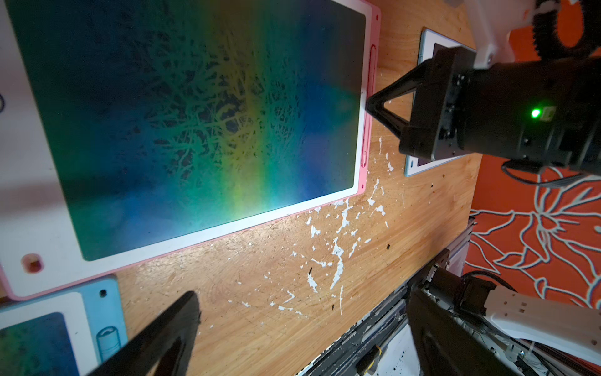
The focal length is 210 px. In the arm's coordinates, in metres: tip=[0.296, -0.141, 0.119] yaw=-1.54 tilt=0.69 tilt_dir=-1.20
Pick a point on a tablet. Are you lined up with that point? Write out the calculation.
Tablet: pixel (186, 122)
Going straight down, the gripper lands at: (228, 225)
Gap right in the picture: about -0.022 m
Gap up in the picture: about 0.075 m
Picture right, in the arm's axes = (cos(yaw), sin(yaw)) = (cos(-1.54), sin(-1.54)) = (0.031, -1.000)
Picture up, in the arm's axes = (-sin(yaw), cos(yaw)) = (1.000, 0.031)
Move = gap right * picture right + gap up * picture up = -0.022 * (0.031, -1.000) + 0.075 * (1.000, 0.031) = (0.074, 0.024) m
Goal = tip + move = (0.296, -0.141) + (0.074, 0.024) = (0.370, -0.117) m
Distance to move = sqrt(0.074^2 + 0.024^2) = 0.078 m
Lined up (within 0.02 m)? 0.078 >= 0.02, so no
